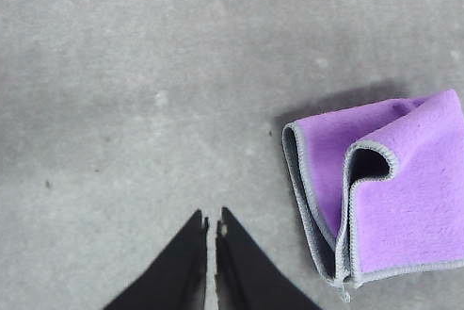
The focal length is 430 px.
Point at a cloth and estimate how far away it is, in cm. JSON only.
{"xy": [379, 169], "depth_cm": 26.8}
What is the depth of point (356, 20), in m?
0.341
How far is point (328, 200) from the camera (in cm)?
29.1
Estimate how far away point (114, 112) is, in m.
0.273
